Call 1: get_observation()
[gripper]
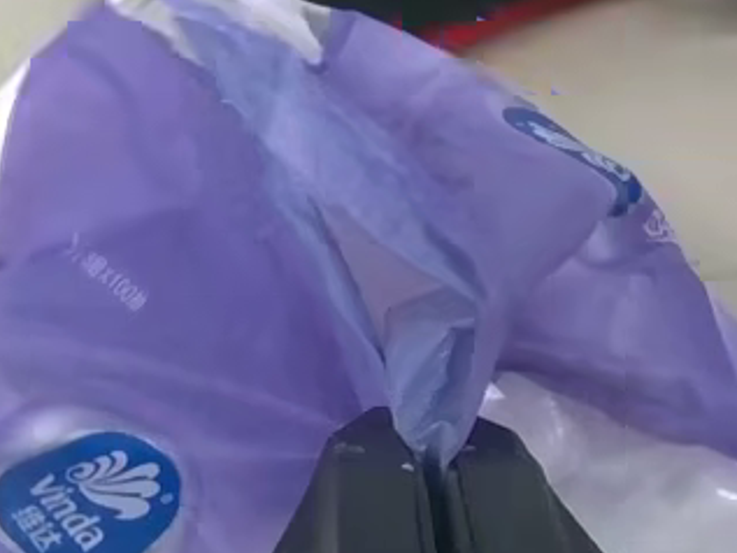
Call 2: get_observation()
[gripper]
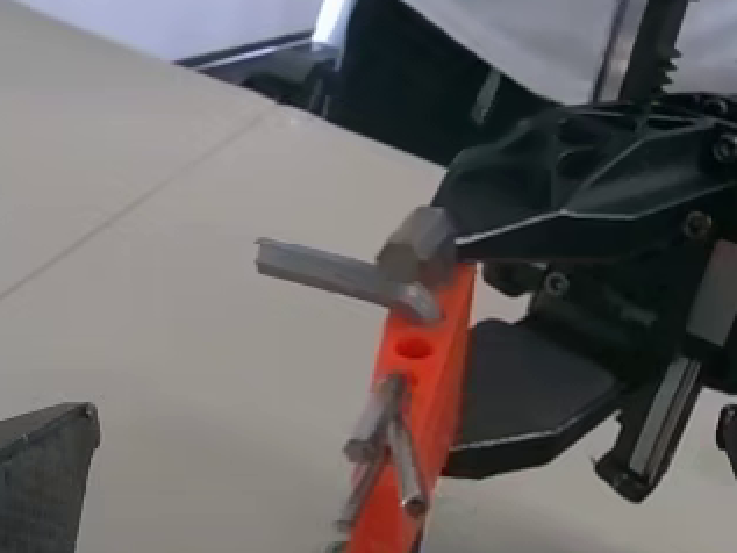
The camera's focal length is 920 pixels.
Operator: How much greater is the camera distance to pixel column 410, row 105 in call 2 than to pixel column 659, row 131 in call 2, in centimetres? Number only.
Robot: 73.3
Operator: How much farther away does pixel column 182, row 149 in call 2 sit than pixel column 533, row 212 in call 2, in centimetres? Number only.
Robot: 49.1
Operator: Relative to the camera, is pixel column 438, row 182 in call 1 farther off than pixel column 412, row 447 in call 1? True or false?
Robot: True
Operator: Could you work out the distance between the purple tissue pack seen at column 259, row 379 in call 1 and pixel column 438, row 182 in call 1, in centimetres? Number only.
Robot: 3.5
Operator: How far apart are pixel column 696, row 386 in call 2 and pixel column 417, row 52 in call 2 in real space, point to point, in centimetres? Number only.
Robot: 74.6
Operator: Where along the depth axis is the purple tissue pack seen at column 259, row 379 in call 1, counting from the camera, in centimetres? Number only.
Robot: 12.3
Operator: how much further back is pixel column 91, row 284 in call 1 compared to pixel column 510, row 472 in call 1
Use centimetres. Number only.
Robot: 6.6
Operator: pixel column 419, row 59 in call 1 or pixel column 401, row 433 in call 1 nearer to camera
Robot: pixel column 401, row 433 in call 1
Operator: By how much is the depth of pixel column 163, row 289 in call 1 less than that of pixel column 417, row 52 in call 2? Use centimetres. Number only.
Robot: 75.3
